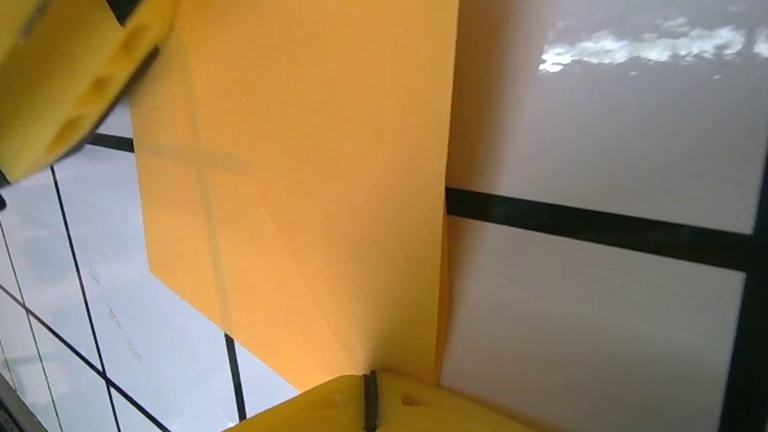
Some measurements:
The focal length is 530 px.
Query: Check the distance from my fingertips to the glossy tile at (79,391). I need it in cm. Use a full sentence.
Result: The glossy tile at (79,391) lies roughly 21.3 centimeters from the fingertips.
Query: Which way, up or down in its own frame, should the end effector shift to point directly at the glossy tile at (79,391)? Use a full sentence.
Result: For pointing at the glossy tile at (79,391), the required vertical shift in the gripper's own frame is down.
